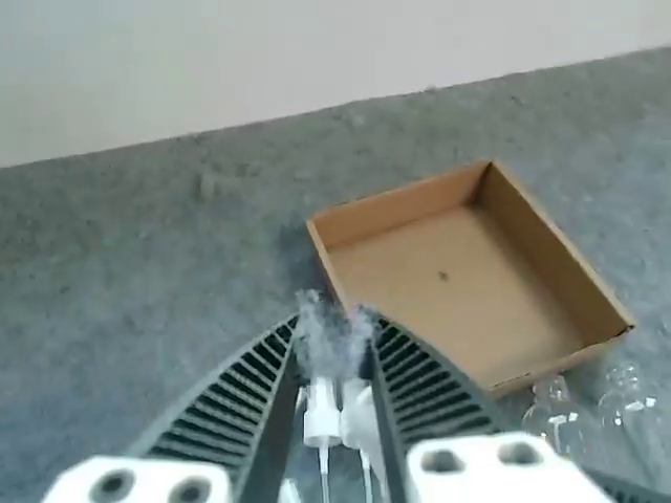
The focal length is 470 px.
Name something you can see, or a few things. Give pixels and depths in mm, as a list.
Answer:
- box (461, 272): 345 mm

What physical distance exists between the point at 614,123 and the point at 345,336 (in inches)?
16.66

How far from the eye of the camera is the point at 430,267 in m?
0.349

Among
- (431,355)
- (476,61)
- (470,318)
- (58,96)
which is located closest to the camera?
(431,355)

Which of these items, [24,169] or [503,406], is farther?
[24,169]

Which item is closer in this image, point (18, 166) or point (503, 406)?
point (503, 406)

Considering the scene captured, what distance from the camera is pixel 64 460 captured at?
0.285 metres

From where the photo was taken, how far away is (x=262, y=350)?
11.5 centimetres

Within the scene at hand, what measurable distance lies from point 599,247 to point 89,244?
0.393 m

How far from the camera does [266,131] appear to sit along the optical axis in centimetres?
45.1

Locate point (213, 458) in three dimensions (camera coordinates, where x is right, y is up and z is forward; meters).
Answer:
(-0.021, -0.036, 0.082)

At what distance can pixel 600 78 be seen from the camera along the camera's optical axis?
1.550 feet

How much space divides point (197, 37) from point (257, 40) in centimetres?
4.9

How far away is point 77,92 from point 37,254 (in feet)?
0.464

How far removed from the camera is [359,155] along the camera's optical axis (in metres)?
0.424

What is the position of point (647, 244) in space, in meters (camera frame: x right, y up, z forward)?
(0.231, 0.005, 0.352)

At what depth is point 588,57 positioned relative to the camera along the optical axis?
49.3 cm

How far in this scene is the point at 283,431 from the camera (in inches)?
4.11
